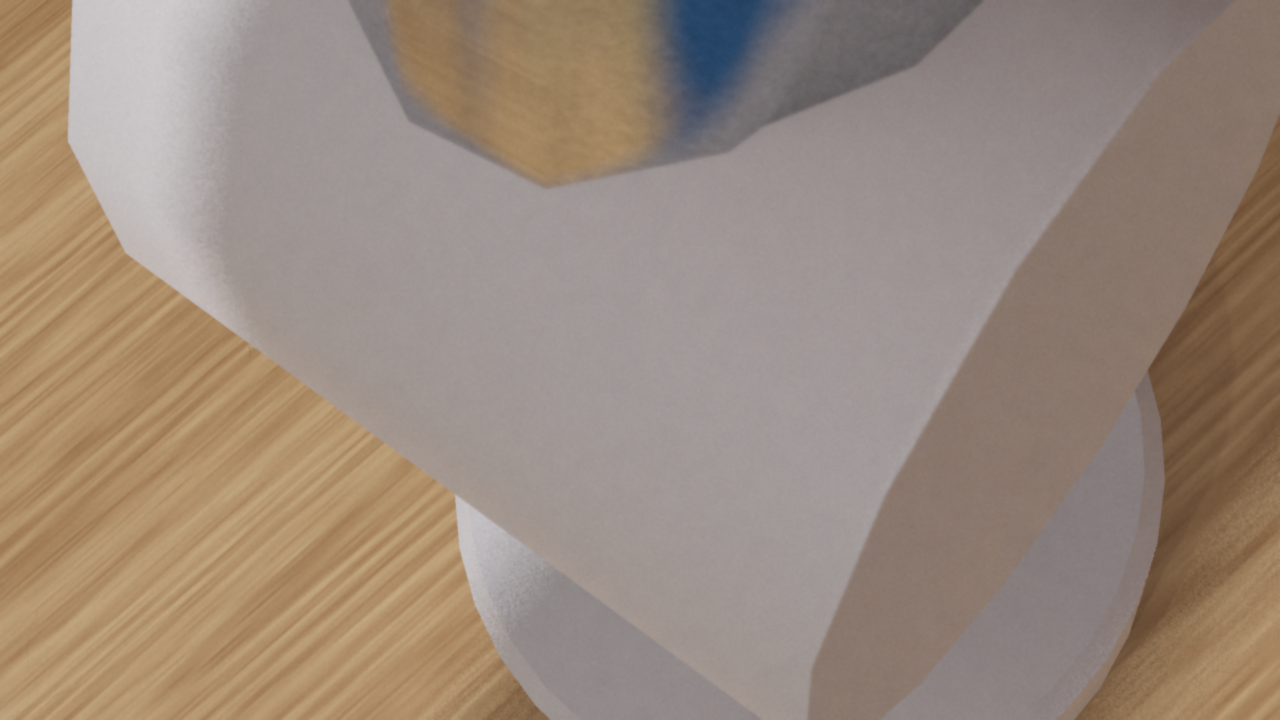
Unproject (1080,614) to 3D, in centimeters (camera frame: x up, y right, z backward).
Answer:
(-4.7, 8.2, -31.6)

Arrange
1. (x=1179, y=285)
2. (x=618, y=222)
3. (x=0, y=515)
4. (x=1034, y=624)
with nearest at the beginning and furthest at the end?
(x=618, y=222) < (x=1179, y=285) < (x=1034, y=624) < (x=0, y=515)

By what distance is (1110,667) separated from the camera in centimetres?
33.8

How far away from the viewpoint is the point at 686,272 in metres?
0.17

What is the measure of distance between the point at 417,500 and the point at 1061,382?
0.21 m

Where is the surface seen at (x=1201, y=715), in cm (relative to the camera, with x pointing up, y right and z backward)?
(-7.1, 11.2, -33.8)

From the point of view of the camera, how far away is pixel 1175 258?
0.22 metres

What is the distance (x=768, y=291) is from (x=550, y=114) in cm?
2.8

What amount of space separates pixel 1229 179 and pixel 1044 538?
4.54 inches

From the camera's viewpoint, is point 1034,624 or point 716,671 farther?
point 1034,624

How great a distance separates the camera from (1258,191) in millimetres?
376

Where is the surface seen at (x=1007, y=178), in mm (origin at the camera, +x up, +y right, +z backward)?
(17, 34, -158)

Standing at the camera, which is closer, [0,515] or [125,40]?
[125,40]

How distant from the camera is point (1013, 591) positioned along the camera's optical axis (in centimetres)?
32.0

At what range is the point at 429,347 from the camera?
7.52 inches

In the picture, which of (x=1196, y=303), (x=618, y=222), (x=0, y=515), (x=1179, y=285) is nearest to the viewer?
(x=618, y=222)

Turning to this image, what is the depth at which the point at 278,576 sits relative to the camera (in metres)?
0.39

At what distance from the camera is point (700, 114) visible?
164 millimetres

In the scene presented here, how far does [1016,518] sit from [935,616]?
0.02 meters

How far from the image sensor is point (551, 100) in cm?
16.5

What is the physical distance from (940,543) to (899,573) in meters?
0.01

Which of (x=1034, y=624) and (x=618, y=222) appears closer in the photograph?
(x=618, y=222)
